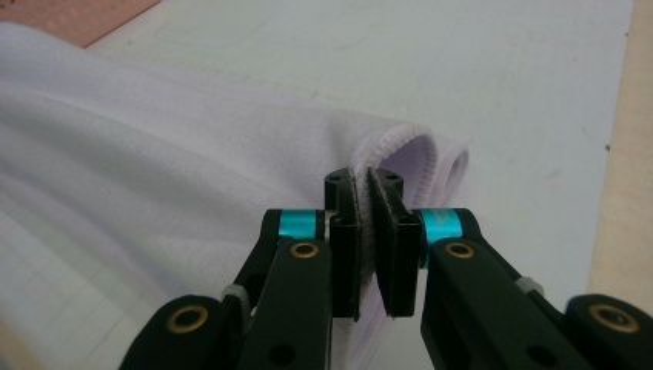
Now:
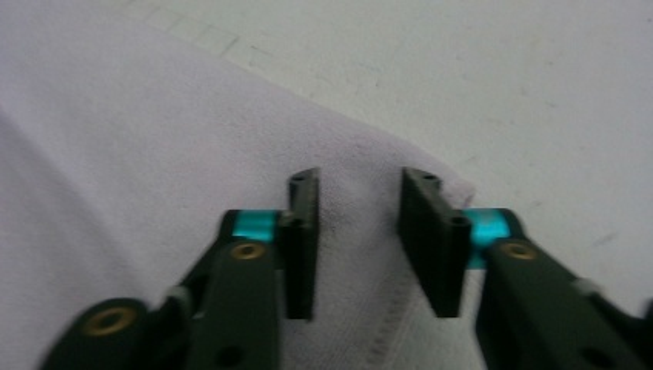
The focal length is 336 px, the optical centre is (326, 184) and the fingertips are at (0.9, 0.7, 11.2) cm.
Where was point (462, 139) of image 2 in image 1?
[463, 133]
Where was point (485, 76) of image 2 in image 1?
[474, 98]
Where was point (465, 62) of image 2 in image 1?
[461, 92]
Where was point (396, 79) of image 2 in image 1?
[419, 105]
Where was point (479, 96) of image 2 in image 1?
[471, 109]
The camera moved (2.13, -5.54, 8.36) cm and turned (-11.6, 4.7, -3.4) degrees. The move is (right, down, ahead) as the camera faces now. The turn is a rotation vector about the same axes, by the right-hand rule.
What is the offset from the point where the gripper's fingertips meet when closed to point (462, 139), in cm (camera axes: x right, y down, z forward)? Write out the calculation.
In image 1: (463, 133)
Lens distortion: small
Corrected for the turn = (463, 133) rotated by (11.6, -4.7, 3.4) degrees = (443, 71)
Shift in y = 71 − 139 = -68 px
Pixels from centre = 71 − 184 = -113 px
Depth = (focal length × move down − pixels from centre × move ahead) / shift = (336 × (-5.54) − (-113) × 8.36) / (-68) = (-1861.44 − (-944.68)) / (-68) = -916.76 / (-68) = 13.5 cm
Right of the camera = (x − centre x) × depth / focal length = (462 − 326) × 13.5 / 336 = 5.5 cm
Down from the camera = (y − centre y) × depth / focal length = (139 − 184) × 13.5 / 336 = -1.8 cm
Offset = (right, down, depth) − fingertips = (5.5, -1.8, 13.5) − (0.9, 0.7, 11.2) = (4.6, -2.5, 2.3) cm
Would closing now pinch that exact spot? no
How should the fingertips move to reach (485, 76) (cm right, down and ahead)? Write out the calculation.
In image 1: (474, 98)
Lens distortion: small
Corrected for the turn = (474, 98) rotated by (11.6, -4.7, 3.4) degrees = (458, 34)
Shift in y = 34 − 76 = -42 px
Pixels from centre = 34 − 184 = -150 px
Depth = (focal length × move down − pixels from centre × move ahead) / shift = (336 × (-5.54) − (-150) × 8.36) / (-42) = (-1861.44 − (-1254)) / (-42) = -607.44 / (-42) = 14.5 cm
Right of the camera = (x − centre x) × depth / focal length = (485 − 326) × 14.5 / 336 = 6.9 cm
Down from the camera = (y − centre y) × depth / focal length = (76 − 184) × 14.5 / 336 = -4.7 cm
Offset = (right, down, depth) − fingertips = (6.9, -4.7, 14.5) − (0.9, 0.7, 11.2) = (6.0, -5.4, 3.3) cm
Would closing now pinch that exact spot? no
